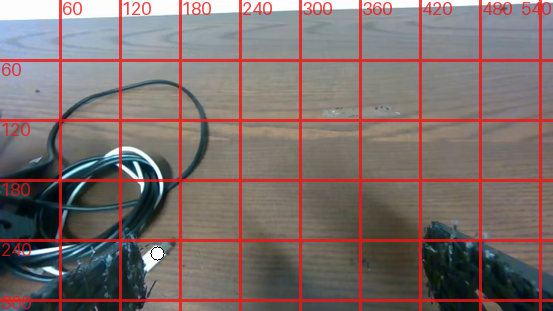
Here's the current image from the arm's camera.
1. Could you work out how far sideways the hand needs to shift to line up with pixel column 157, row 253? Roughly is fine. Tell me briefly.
Best guess: 86mm left.
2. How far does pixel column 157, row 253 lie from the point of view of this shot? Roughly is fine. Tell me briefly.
205mm, roughly.
